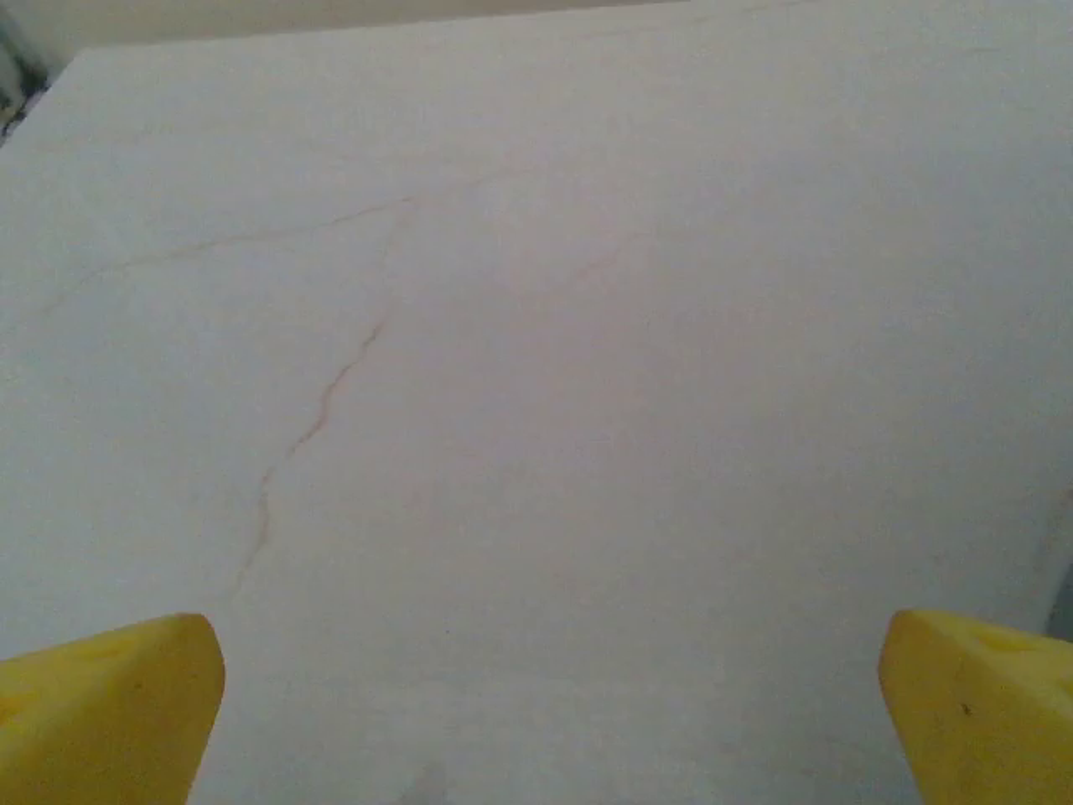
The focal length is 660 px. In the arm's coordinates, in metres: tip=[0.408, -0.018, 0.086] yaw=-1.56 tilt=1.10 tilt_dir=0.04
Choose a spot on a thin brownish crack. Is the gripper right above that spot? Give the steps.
Thin brownish crack: pixel (321, 421)
Going straight down, the gripper lands at: (566, 743)
Gap right in the picture ~ -0.075 m
Gap up in the picture ~ 0.092 m
Picture right, in the arm's axes = (cos(yaw), sin(yaw)) = (cos(-1.56), sin(-1.56)) = (0.011, -1.000)
Picture up, in the arm's axes = (-sin(yaw), cos(yaw)) = (1.000, 0.011)
Move = gap right * picture right + gap up * picture up = -0.075 * (0.011, -1.000) + 0.092 * (1.000, 0.011) = (0.091, 0.076) m
New position = tip + move = (0.408, -0.018) + (0.091, 0.076) = (0.499, 0.058) m
Distance to move = sqrt(0.091**2 + 0.076**2) = 0.119 m
Lined up (within 0.02 m)? 0.119 >= 0.02, so no
